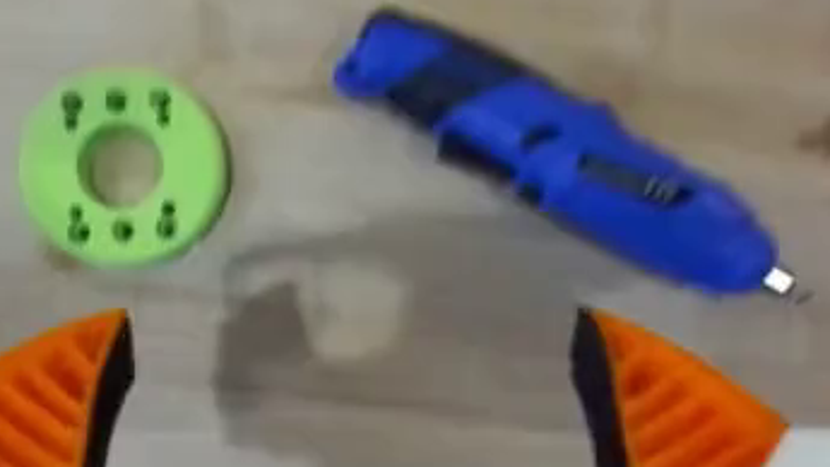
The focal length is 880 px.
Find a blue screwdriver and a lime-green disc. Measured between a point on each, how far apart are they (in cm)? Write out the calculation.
Blue screwdriver: pixel (516, 128), depth ≈ 36.7 cm
Lime-green disc: pixel (121, 99), depth ≈ 38.9 cm
Offset in the image plane ≈ 17.1 cm
Depth offset = 38.9 − 36.7 = 2.2 cm
Total distance = √(offset in the image plane² + depth offset²) = √(17.1² + 2.2²) = 17.2 cm
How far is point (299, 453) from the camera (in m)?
0.402
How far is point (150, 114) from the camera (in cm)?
38.2
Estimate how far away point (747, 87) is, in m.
0.410
